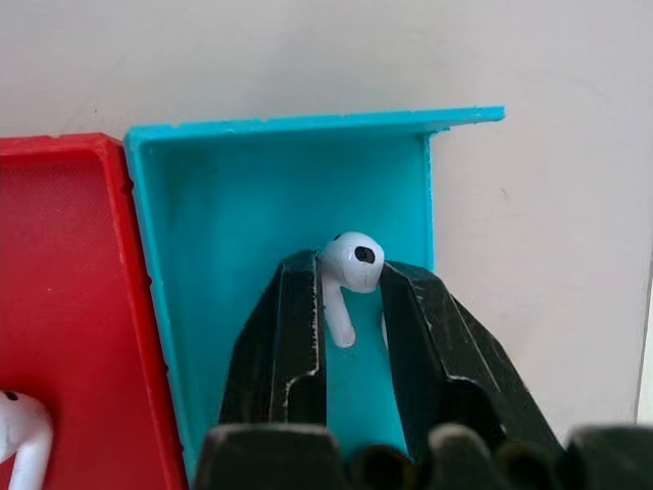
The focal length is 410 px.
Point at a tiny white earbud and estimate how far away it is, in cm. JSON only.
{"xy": [352, 257], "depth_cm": 9.6}
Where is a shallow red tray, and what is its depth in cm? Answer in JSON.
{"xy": [78, 255], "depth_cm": 9.7}
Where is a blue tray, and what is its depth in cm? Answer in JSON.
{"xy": [235, 194], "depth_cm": 10.6}
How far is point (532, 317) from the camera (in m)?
0.148
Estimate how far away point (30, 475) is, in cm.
9.7
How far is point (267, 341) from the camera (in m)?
0.067
